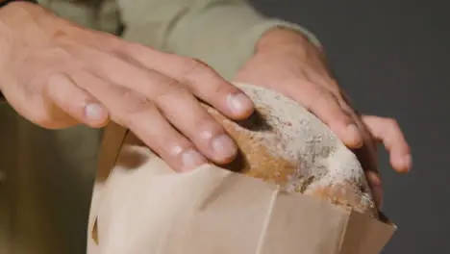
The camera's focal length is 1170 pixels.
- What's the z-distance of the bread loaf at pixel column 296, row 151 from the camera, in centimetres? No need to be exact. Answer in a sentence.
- The range from the camera to the bread loaf at pixel column 296, row 151 is 70 centimetres.
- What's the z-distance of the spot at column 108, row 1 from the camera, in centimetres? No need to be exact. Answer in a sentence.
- The range from the camera to the spot at column 108, row 1 is 101 centimetres.
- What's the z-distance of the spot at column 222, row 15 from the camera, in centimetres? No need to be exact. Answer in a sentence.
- The range from the camera to the spot at column 222, row 15 is 100 centimetres.
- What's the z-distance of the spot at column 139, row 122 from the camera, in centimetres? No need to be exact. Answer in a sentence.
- The range from the camera to the spot at column 139, row 122 is 67 centimetres.
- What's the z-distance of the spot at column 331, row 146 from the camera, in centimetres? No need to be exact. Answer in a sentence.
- The range from the camera to the spot at column 331, row 146 is 73 centimetres.
